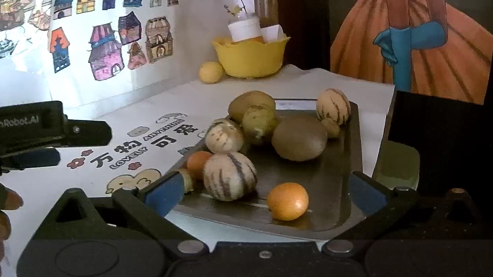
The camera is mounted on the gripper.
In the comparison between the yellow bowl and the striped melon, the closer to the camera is the striped melon.
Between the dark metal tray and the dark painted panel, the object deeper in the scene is the dark painted panel.
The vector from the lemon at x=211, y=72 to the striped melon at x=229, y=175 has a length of 17.6 inches.
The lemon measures 2.5 inches across.
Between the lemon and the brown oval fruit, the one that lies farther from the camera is the lemon.
